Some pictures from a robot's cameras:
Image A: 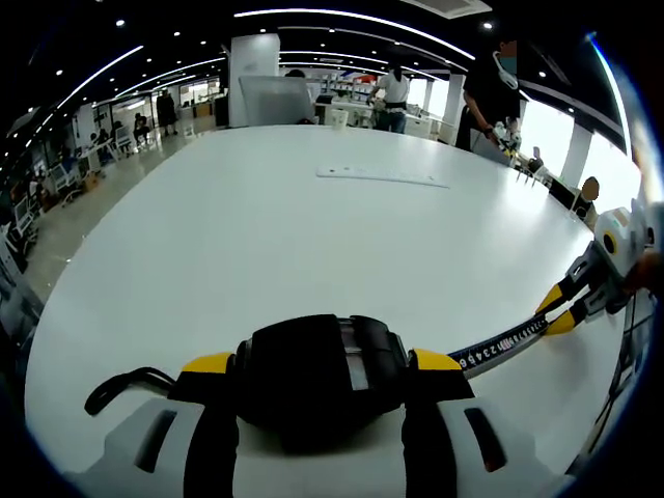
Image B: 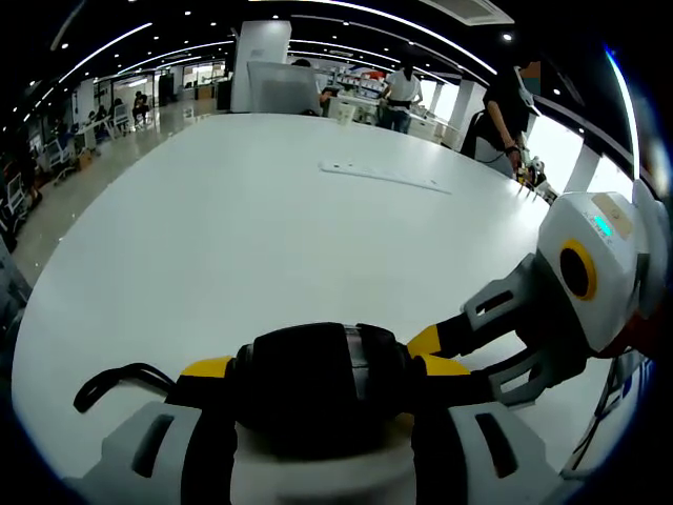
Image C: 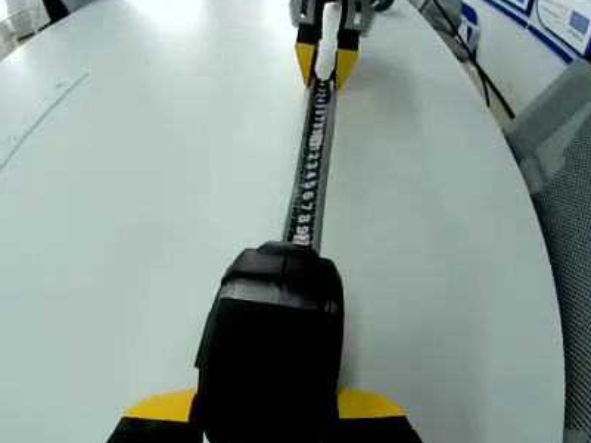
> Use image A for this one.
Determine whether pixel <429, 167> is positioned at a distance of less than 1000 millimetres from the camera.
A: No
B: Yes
B
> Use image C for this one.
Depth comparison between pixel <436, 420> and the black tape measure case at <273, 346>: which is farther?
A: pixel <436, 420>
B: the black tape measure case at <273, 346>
A
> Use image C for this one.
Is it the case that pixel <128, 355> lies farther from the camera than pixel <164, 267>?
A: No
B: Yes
A
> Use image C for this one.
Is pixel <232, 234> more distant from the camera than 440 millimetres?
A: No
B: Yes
A
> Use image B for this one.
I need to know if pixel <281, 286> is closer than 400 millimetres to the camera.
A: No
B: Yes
B
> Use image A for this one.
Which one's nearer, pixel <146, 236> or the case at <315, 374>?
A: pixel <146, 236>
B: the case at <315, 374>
B
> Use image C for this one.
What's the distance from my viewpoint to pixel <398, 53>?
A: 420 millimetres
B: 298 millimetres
A
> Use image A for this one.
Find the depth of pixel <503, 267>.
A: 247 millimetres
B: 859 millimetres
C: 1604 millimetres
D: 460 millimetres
A
